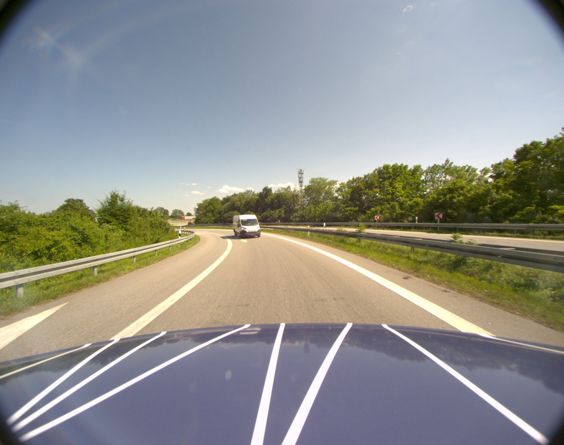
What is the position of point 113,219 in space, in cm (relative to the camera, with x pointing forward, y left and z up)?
(1441, 1237, 37)

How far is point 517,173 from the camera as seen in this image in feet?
50.8

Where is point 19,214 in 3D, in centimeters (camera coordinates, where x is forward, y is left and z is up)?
(860, 1147, 46)

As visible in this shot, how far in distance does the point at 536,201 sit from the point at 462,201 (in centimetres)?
369

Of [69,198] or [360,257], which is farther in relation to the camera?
[69,198]

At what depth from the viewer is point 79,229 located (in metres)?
10.7

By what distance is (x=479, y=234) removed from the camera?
43.9 ft

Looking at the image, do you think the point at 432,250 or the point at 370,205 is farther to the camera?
the point at 370,205

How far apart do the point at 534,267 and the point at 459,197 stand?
18677 mm

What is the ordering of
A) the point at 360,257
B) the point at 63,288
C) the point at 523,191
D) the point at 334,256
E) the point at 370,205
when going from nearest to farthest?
the point at 63,288 → the point at 360,257 → the point at 334,256 → the point at 523,191 → the point at 370,205

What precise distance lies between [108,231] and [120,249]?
12.3ft

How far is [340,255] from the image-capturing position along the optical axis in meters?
8.76

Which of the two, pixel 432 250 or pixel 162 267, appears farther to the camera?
pixel 162 267

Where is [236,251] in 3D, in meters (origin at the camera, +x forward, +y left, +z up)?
(12.02, 2.81, -1.64)

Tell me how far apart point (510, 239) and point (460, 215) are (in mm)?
5268

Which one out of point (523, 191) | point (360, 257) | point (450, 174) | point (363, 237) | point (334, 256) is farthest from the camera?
point (450, 174)

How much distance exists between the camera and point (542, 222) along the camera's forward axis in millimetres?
12665

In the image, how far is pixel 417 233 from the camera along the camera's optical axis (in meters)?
17.2

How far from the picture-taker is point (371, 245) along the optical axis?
9727mm

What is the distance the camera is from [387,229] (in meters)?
21.8

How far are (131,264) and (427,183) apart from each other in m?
34.0

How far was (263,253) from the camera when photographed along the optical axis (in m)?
10.8

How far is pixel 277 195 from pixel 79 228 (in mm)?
48408
